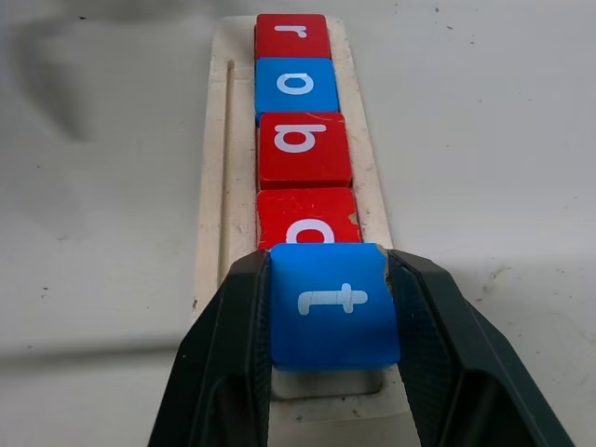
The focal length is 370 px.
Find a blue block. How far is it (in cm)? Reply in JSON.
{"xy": [342, 328], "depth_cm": 8.4}
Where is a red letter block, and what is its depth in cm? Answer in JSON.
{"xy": [303, 146], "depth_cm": 12.4}
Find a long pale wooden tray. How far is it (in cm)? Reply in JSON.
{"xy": [375, 419], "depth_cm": 9.4}
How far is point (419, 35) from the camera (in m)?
0.176
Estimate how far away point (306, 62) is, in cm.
14.7
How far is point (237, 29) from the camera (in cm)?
17.2
